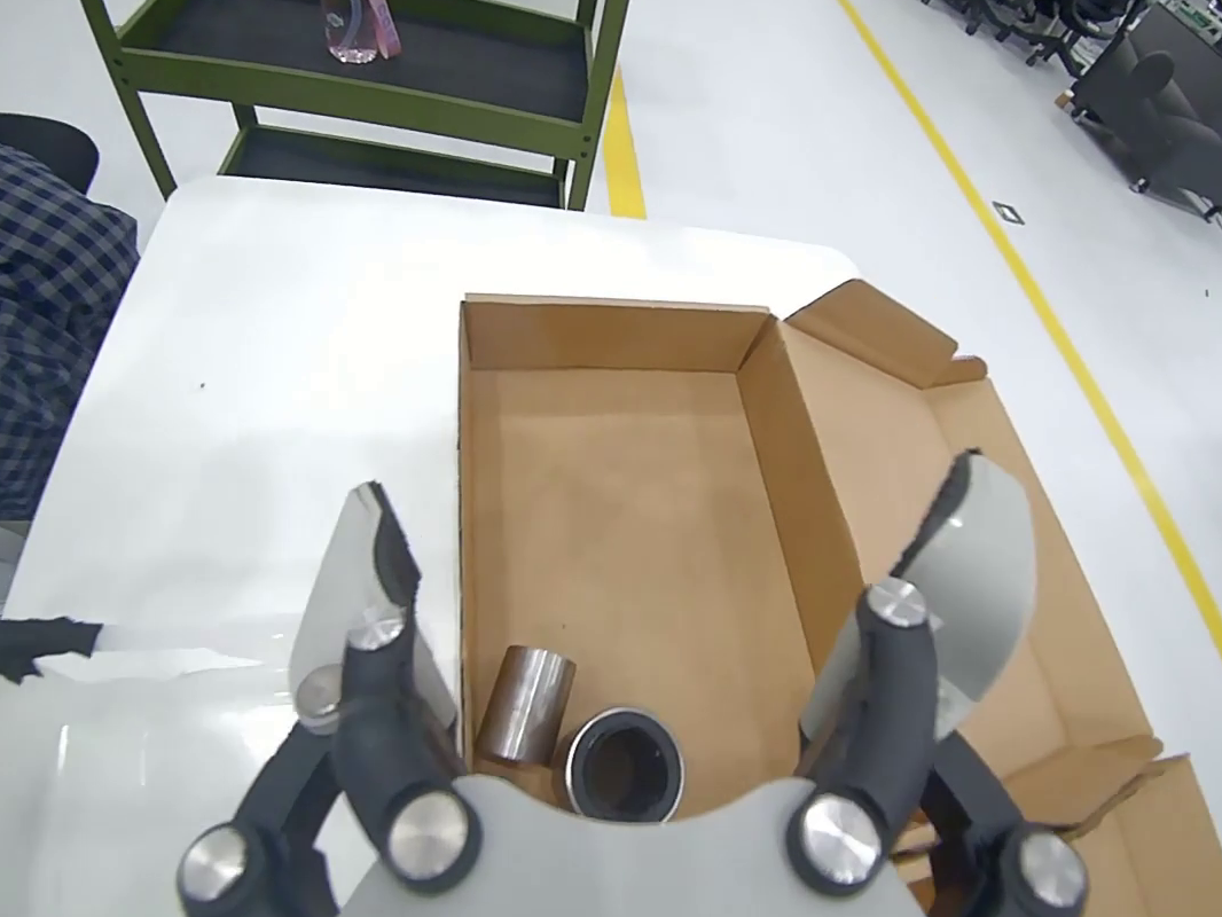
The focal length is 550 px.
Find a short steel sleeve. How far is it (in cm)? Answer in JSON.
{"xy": [529, 703], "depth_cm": 25.8}
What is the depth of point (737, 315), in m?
0.371
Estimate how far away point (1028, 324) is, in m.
1.522
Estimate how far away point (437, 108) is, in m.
0.729
